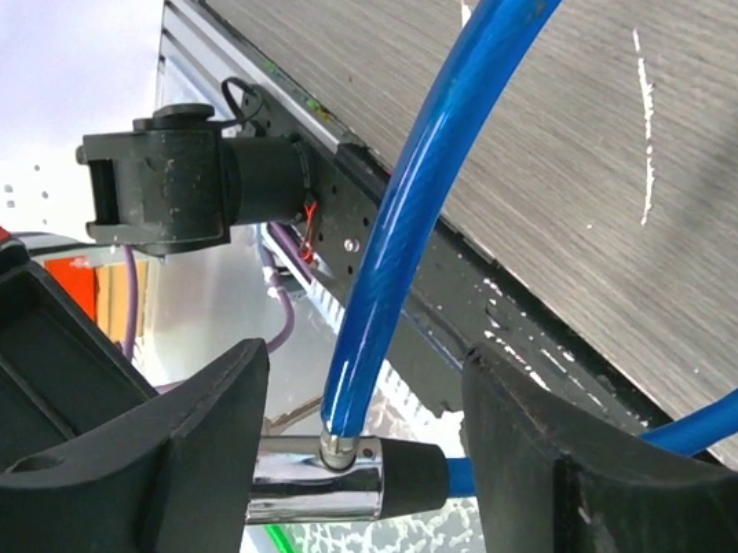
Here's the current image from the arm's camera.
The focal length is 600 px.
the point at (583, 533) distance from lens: 2.6 inches
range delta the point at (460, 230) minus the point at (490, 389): 8.8 inches
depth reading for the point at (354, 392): 5.7 inches
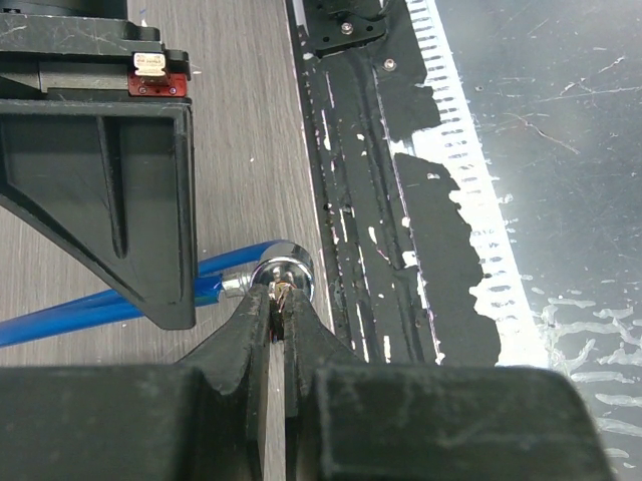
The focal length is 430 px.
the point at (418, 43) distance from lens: 15.5 inches
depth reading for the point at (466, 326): 12.5 inches
